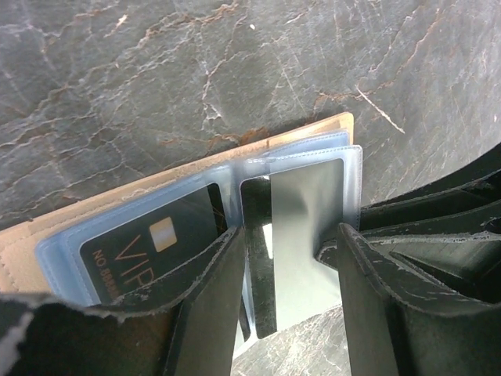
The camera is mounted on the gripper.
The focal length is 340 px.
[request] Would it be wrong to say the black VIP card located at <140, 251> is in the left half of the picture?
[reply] no
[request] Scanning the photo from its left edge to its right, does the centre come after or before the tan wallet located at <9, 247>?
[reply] after
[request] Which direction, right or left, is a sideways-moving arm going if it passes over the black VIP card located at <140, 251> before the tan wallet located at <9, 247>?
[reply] left
